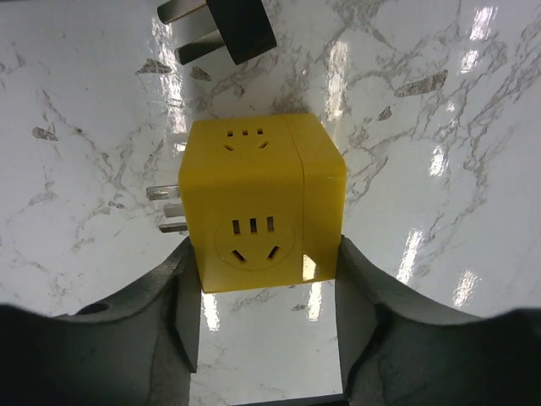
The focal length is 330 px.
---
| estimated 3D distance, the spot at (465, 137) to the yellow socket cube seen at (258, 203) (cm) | 13 |
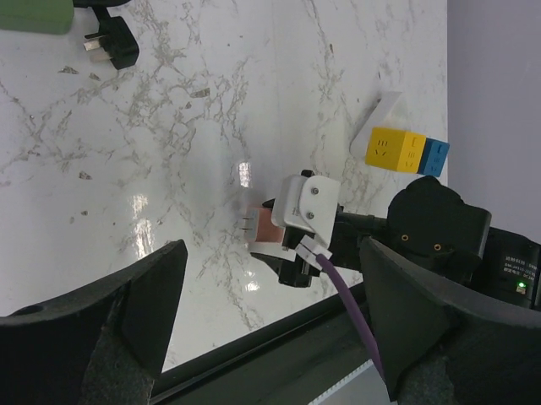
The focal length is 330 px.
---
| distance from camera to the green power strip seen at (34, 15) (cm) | 24 |
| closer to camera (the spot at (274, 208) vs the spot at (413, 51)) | spot at (274, 208) |
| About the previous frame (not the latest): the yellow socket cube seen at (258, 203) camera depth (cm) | 12 |
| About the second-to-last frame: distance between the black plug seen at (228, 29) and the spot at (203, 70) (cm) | 4 |
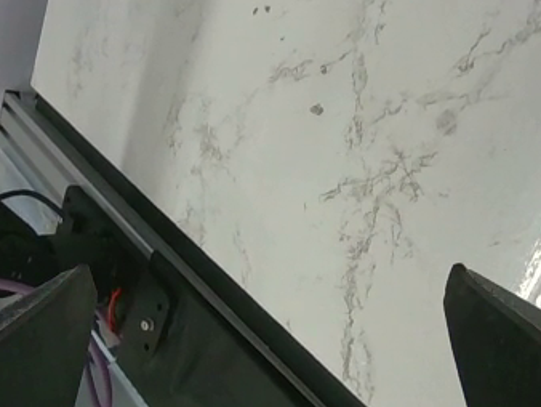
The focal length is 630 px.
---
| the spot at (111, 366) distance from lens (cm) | 57 |
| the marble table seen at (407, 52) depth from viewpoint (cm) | 34 |
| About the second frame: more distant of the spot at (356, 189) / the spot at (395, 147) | spot at (356, 189) |
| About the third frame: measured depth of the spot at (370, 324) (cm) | 36 |
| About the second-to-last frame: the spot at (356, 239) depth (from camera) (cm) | 30 |
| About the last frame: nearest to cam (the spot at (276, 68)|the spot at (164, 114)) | spot at (276, 68) |
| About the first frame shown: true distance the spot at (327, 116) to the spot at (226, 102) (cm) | 5 |
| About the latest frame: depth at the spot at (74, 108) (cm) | 63 |
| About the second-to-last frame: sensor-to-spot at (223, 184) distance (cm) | 39 |
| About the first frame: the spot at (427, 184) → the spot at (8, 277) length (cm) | 26 |
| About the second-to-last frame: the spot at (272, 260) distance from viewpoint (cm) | 36 |
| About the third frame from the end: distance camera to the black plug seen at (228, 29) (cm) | 11 |
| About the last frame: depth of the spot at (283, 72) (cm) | 41 |
